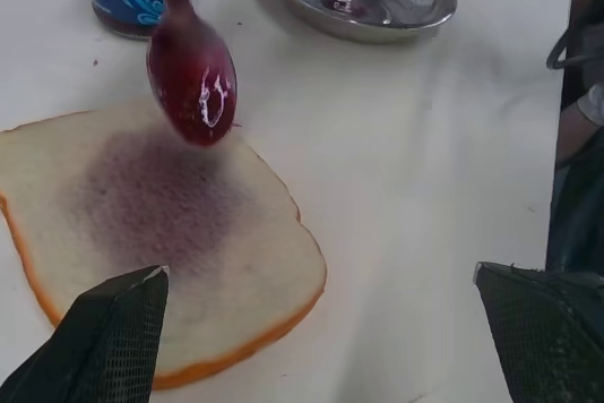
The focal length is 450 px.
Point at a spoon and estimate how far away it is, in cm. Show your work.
Location: (190, 67)
Edge pixels: (148, 75), (219, 38)
Span in pixels = sqrt((219 - 148)^2 + (75 - 38)^2) = 80 px
Physical span ≈ 2.8 cm
Depth = focal length * physical span / span in pixels = 450 * 2.8 / 80 = 15.8 cm
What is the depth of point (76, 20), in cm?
24.9
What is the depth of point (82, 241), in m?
0.154
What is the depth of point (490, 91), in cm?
29.1
